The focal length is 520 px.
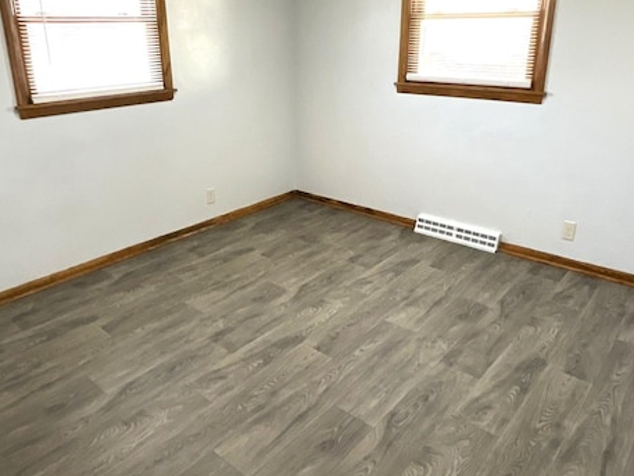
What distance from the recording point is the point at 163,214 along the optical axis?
12.3ft

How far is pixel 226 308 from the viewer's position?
2.96 metres

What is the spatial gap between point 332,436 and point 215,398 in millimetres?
537

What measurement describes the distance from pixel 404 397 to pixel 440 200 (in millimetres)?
1965

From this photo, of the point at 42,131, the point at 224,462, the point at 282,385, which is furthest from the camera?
the point at 42,131

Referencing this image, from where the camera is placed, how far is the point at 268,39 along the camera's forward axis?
413 cm

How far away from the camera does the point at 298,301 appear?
3035 millimetres

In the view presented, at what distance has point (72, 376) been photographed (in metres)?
2.39

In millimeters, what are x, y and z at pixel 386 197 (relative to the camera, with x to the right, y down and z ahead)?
(562, -334, 4226)

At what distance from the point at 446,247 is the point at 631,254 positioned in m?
1.12

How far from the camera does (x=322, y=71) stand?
4241mm

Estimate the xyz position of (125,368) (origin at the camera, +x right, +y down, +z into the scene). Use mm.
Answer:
(-905, 611, 2454)

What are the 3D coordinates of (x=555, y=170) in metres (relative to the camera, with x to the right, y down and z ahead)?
(1.51, -0.44, 3.31)

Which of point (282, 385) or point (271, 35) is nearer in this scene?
point (282, 385)

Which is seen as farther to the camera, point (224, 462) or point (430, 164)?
point (430, 164)

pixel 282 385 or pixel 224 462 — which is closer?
pixel 224 462

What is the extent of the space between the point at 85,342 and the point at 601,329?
2.67 metres

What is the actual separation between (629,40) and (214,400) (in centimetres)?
285

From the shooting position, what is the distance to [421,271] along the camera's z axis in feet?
11.1

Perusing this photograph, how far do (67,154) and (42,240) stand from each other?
55 centimetres

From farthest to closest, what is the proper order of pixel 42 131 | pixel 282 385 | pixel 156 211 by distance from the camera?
pixel 156 211 > pixel 42 131 > pixel 282 385

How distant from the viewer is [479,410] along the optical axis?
2227 millimetres

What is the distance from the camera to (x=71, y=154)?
310cm
